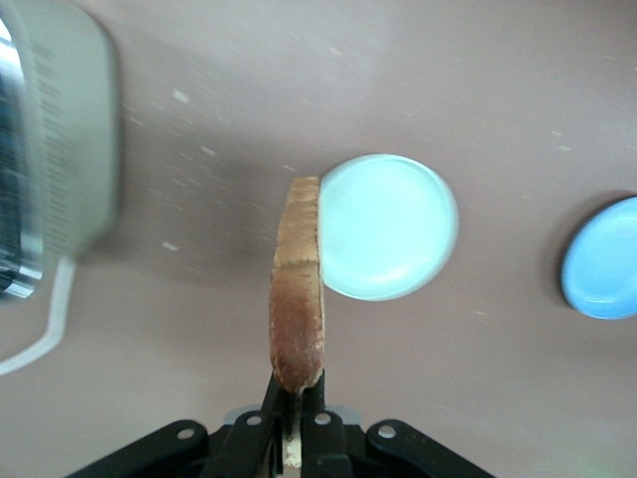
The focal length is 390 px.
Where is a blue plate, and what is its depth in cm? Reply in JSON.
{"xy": [600, 261], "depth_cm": 57.4}
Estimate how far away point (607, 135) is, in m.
0.508
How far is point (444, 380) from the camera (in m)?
0.641
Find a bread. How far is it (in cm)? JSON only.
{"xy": [297, 323], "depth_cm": 12.7}
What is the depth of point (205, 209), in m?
0.483
